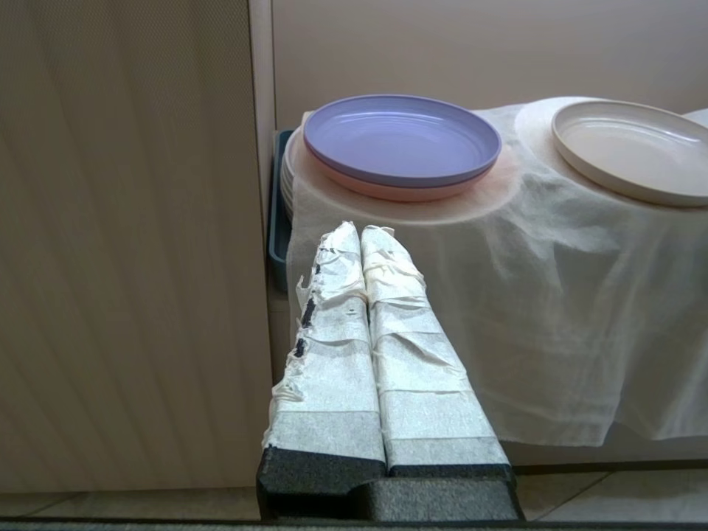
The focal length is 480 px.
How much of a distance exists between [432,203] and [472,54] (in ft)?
1.145

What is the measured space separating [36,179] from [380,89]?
1.657 feet

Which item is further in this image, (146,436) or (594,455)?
(594,455)

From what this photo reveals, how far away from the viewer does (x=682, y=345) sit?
518 mm

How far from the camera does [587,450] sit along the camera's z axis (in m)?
0.754

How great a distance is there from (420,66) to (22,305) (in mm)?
576

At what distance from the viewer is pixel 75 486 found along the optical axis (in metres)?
0.644

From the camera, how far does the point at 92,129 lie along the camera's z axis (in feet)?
0.990

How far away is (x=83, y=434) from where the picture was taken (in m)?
0.551

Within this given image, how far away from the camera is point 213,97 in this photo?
0.296 m

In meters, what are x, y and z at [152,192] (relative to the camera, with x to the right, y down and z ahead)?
(-0.145, -0.053, 0.337)

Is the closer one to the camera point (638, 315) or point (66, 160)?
point (66, 160)

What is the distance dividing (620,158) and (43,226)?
22.09 inches

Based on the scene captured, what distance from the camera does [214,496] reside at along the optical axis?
675mm

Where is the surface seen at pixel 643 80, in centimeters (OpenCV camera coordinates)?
(41.8, -26.9, 73.0)

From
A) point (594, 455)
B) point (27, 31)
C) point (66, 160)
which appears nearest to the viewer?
point (27, 31)

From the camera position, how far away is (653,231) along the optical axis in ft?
1.561

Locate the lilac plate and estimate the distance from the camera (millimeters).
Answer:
(401, 138), 537 millimeters
